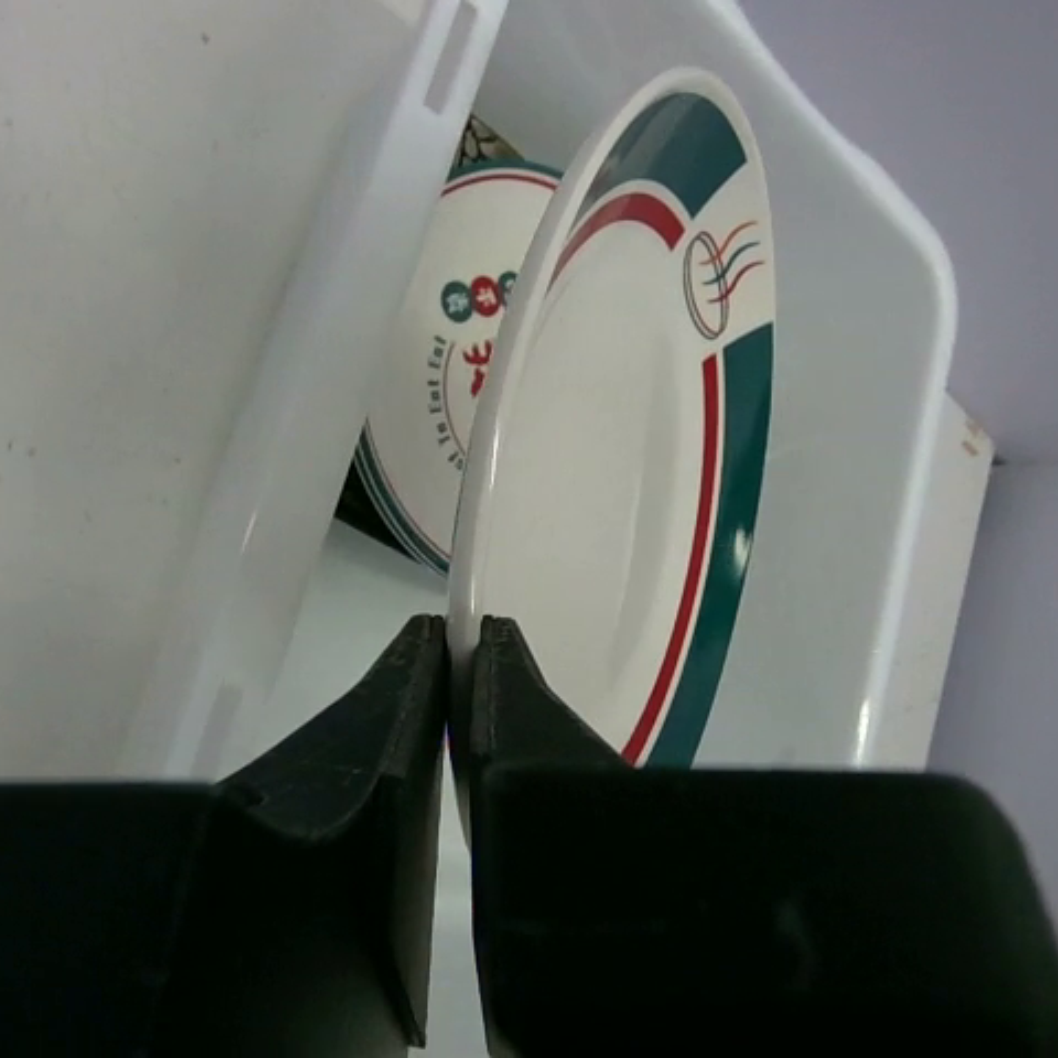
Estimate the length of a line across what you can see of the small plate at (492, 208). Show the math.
Physical span ≈ 16.8 cm
Edges: (394, 535), (501, 164)
Span in the image = √((501 − 394)² + (535 − 164)²) = 386 px
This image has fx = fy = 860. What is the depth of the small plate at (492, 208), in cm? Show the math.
Distance = focal length × physical span ÷ span in the image = 860 × 16.8 ÷ 386 = 37.4 cm
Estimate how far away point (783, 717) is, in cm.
41.9
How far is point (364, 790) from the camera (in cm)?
7.5
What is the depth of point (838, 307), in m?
0.450
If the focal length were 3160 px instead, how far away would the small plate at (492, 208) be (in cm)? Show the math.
Distance = focal length × physical span ÷ span in the image = 3160 × 16.8 ÷ 386 = 137.5 cm
